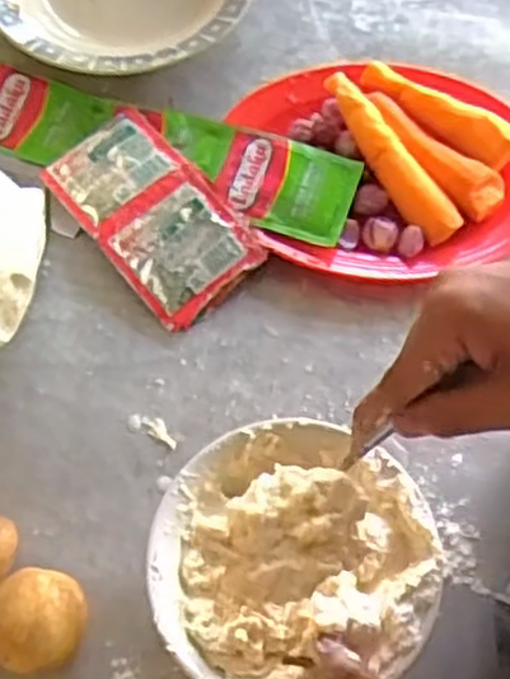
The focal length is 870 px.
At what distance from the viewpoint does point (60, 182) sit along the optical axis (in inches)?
22.98

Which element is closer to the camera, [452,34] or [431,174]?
[431,174]

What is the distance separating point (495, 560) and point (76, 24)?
47.1cm

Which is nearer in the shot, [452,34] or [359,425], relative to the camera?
[359,425]

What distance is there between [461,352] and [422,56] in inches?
14.23

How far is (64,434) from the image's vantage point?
1.771 feet

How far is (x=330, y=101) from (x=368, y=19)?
9.8cm

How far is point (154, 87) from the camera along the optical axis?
2.058ft

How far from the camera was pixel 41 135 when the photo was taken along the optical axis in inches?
24.35

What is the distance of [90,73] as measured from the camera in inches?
23.62

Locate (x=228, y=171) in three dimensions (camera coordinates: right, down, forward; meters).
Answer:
(-0.018, -0.112, 0.582)

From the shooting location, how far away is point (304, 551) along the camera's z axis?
39.7 centimetres

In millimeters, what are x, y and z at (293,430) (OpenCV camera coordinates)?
(22, 52, 493)

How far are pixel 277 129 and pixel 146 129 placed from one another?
0.091 metres

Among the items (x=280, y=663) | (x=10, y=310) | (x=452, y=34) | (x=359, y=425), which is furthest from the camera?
(x=452, y=34)

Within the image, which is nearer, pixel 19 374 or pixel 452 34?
pixel 19 374

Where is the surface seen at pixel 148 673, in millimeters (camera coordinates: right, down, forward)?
(-61, 192, 496)

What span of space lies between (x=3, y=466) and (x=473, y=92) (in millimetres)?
404

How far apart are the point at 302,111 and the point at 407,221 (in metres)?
0.112

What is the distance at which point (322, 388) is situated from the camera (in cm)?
56.0

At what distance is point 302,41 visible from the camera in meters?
0.654

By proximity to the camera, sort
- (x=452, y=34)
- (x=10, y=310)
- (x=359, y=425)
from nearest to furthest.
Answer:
(x=359, y=425)
(x=10, y=310)
(x=452, y=34)

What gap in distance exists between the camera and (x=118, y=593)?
1.680ft
